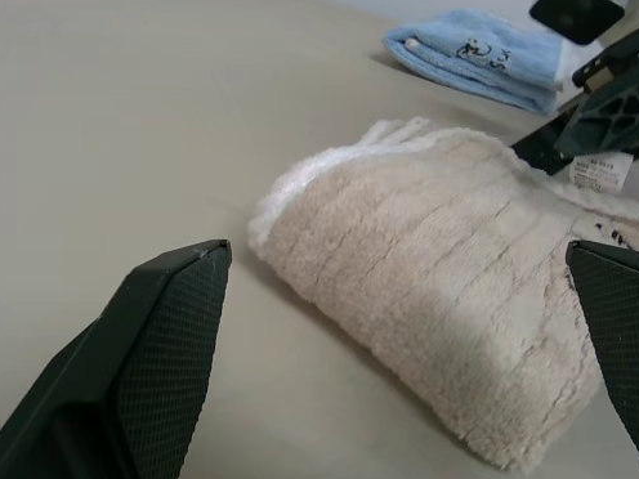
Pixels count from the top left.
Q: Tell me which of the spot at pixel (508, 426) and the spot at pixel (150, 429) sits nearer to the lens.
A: The spot at pixel (150, 429)
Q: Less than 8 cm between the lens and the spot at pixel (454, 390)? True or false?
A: False
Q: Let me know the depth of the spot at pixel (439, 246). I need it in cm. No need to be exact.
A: 15 cm
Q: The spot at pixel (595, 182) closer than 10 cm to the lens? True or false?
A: False
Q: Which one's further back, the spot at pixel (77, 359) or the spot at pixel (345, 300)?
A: The spot at pixel (345, 300)
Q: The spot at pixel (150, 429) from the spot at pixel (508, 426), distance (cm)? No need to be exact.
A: 10 cm
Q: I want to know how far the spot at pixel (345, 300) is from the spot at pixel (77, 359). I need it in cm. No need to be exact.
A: 9 cm
